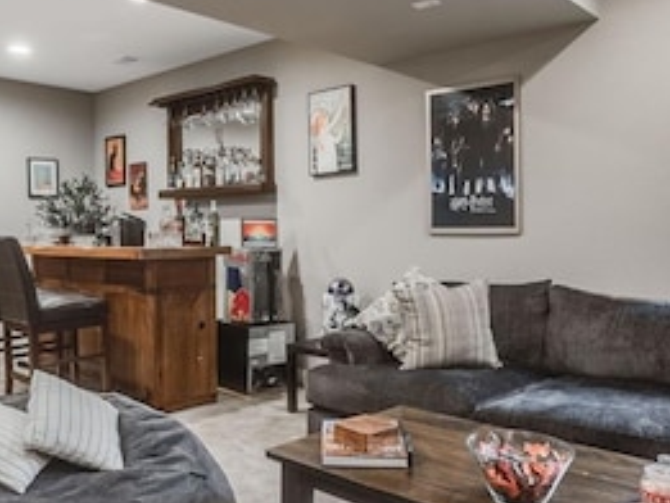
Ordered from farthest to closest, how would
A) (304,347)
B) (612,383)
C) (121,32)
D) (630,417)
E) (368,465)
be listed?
(121,32)
(304,347)
(612,383)
(630,417)
(368,465)

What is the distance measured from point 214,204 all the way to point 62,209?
3.86 ft

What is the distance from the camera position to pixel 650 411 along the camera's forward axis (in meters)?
2.63

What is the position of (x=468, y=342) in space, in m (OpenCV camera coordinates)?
(0.62, 0.42, 3.34)

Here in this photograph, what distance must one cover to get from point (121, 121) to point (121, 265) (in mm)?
2437

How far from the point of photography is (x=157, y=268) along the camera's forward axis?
4110 millimetres

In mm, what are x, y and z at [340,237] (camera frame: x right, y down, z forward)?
(13, -107, 4656)

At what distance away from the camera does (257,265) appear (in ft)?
15.6

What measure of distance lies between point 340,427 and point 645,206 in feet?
6.69

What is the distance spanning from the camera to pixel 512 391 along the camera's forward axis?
10.0 ft

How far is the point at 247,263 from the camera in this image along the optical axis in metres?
4.70

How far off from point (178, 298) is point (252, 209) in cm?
123

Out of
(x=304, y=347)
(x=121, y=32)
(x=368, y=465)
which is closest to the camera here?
(x=368, y=465)

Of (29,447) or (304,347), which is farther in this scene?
(304,347)

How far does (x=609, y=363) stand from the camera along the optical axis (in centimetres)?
316

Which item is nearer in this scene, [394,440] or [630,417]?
[394,440]

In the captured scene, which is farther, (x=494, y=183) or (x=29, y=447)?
(x=494, y=183)

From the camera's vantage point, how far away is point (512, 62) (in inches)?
149

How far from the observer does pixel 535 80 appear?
3707mm

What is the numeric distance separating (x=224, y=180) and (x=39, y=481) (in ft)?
11.2

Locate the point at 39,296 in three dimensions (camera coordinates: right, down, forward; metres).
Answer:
(-1.84, 0.27, 4.12)

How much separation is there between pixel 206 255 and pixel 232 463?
1.48 meters

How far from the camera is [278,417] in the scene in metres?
4.04
